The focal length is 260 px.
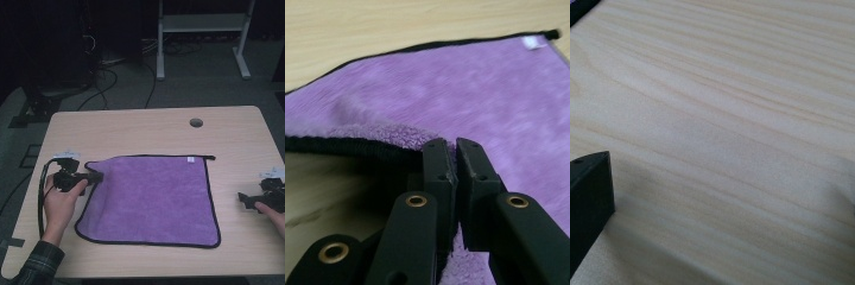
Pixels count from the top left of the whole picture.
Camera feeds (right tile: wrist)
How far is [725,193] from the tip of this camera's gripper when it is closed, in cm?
1.9

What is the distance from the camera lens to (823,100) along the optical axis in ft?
0.396

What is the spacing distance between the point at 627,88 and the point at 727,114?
0.049m

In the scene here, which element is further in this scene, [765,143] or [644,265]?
[765,143]

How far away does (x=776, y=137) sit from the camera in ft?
0.365

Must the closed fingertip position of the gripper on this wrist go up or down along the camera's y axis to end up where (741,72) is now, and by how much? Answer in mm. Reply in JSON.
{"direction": "up", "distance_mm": 41}

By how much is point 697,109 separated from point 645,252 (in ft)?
0.204

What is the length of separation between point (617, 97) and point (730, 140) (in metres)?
0.057

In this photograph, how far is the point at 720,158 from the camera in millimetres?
106

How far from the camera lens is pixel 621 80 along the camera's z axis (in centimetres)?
12.4

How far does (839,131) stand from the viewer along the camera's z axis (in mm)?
113

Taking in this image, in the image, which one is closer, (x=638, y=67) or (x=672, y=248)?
(x=672, y=248)

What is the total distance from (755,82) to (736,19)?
0.152 feet

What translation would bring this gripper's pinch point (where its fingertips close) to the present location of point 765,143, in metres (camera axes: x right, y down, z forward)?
(0.015, -0.006, -0.003)

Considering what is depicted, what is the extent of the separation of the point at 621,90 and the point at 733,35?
2.62 inches

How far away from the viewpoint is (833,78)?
127mm

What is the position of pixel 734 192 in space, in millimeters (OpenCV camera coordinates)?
(8, 19, 100)

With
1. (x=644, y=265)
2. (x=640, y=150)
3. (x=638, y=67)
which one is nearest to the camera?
(x=644, y=265)

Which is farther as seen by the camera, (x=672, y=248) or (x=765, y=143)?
(x=765, y=143)

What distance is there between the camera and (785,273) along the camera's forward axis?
0.087m

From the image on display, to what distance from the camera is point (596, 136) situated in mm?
110

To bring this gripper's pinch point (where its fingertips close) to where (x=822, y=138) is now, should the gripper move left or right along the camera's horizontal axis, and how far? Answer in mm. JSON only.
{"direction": "right", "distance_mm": 40}

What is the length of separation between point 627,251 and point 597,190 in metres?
0.031

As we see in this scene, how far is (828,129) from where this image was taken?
11.3cm

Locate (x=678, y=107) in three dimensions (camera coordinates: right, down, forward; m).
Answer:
(-0.015, -0.016, 0.118)

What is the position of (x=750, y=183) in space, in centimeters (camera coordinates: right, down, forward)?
(1.5, 1.6, 10.1)

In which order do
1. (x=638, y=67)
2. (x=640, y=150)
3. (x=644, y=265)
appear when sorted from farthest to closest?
(x=638, y=67) > (x=640, y=150) > (x=644, y=265)
